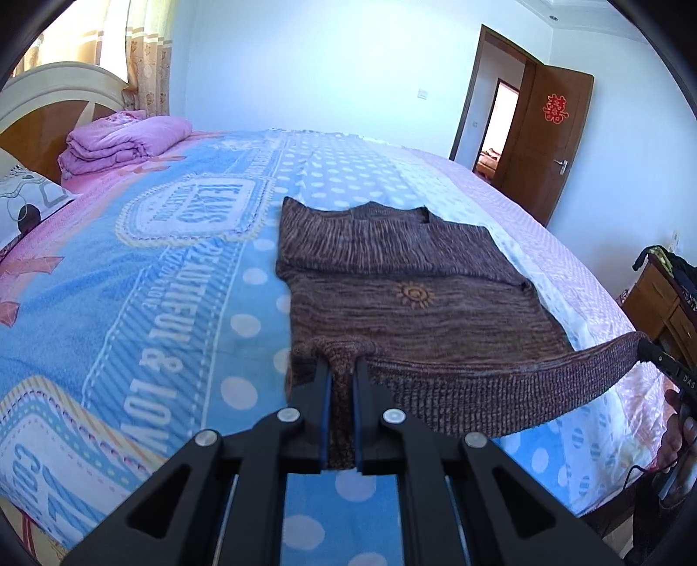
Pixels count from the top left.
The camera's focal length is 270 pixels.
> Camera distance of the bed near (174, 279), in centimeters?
About 27.5 cm
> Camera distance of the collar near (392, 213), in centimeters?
About 50.0 cm
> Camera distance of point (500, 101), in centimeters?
About 298.0 cm
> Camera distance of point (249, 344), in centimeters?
About 23.4 cm
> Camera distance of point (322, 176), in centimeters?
About 62.9 cm
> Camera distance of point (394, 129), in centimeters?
About 200.4 cm
